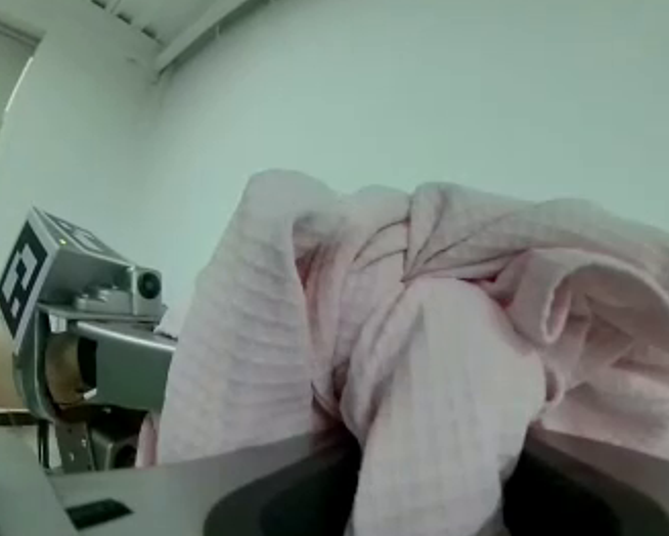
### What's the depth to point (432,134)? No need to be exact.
Roughly 0.74 metres

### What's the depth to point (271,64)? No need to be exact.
Roughly 1.35 metres

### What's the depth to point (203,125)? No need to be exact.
Roughly 1.64 metres

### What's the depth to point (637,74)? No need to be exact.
Roughly 0.40 metres

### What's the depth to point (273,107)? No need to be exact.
Roughly 1.24 metres

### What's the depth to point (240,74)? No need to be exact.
Roughly 1.52 metres

